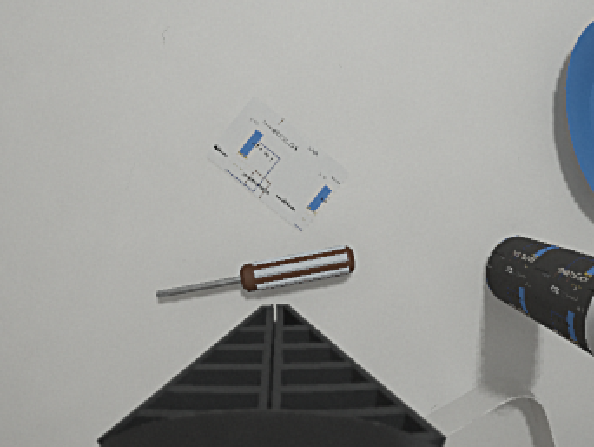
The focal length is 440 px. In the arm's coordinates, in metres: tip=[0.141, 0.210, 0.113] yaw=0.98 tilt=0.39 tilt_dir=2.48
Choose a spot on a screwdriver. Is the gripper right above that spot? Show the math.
Screwdriver: pixel (282, 272)
Going straight down, the gripper lands at: (277, 244)
Gap right in the image ≈ 0.003 m
Gap up in the image ≈ -0.016 m
Image right, in the arm's axes = (cos(yaw), sin(yaw)) = (cos(0.98), sin(0.98)) = (0.557, 0.830)
Image up, in the arm's axes = (-sin(yaw), cos(yaw)) = (-0.830, 0.557)
Move = gap right × image right + gap up × image up = 0.003 × (0.557, 0.830) + (-0.016) × (-0.830, 0.557) = (0.015, -0.006) m
Target = tip + move = (0.141, 0.210) + (0.015, -0.006) = (0.156, 0.204) m
Length of the move = √(0.015² + (-0.006)²) = 0.016 m
Lined up (within 0.02 m)? 0.016 < 0.02, so yes
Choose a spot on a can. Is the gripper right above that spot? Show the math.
Can: pixel (572, 294)
Going straight down, the gripper lands at: (277, 244)
Gap right in the image ≈ 0.159 m
Gap up in the image ≈ -0.014 m
Image right, in the arm's axes = (cos(yaw), sin(yaw)) = (cos(0.98), sin(0.98)) = (0.557, 0.830)
Image up, in the arm's axes = (-sin(yaw), cos(yaw)) = (-0.830, 0.557)
Move = gap right × image right + gap up × image up = 0.159 × (0.557, 0.830) + (-0.014) × (-0.830, 0.557) = (0.100, 0.124) m
Target = tip + move = (0.141, 0.210) + (0.100, 0.124) = (0.241, 0.334) m
Length of the move = √(0.100² + 0.124²) = 0.159 m
Lined up (within 0.02 m)? 0.159 ≥ 0.02, so no
